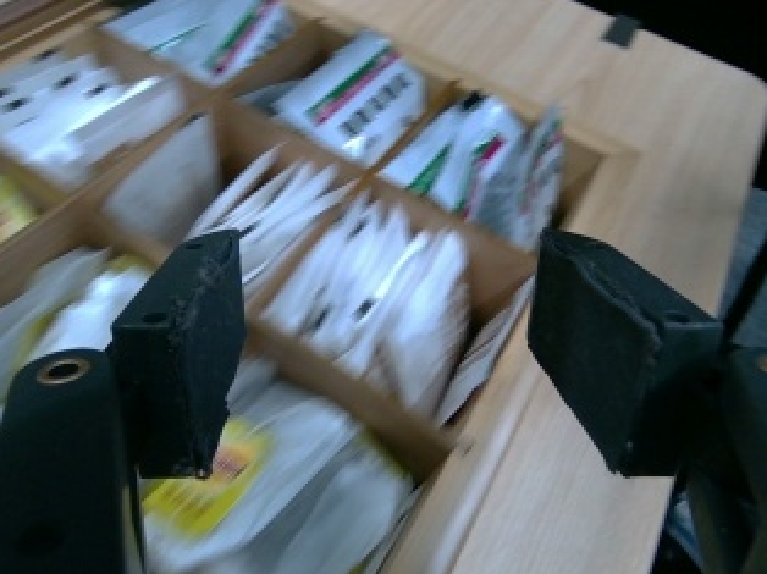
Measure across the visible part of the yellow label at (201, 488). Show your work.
Real span: about 3.1 cm
Endpoints: (169, 521), (260, 430)
Span in pixels = sqrt((260 - 169)^2 + (521 - 430)^2) = 129 px
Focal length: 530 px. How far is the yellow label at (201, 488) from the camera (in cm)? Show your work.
Distance = focal length * real span / span in pixels = 530 * 3.1 / 129 = 12.7 cm
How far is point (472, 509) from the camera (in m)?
0.131
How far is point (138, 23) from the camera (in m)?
0.221
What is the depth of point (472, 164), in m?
0.206
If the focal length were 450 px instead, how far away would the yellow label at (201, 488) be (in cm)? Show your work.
Distance = focal length * real span / span in pixels = 450 * 3.1 / 129 = 10.8 cm
